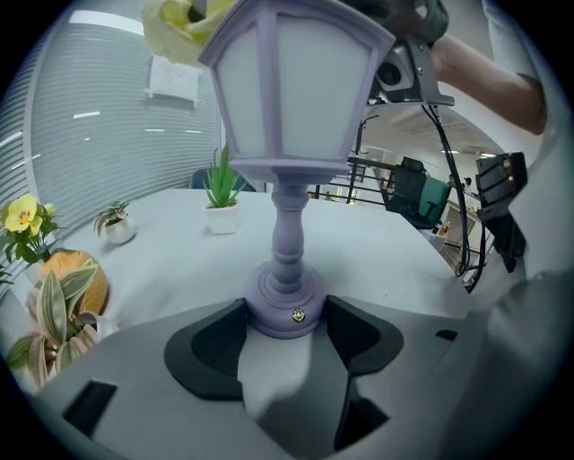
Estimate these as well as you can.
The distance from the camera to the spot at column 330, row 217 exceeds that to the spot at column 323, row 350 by 20.5 cm.
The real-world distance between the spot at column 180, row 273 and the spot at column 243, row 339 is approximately 10.9 cm.
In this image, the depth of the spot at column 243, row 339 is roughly 8.1 cm.
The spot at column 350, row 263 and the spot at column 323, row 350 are 11.0 cm apart.
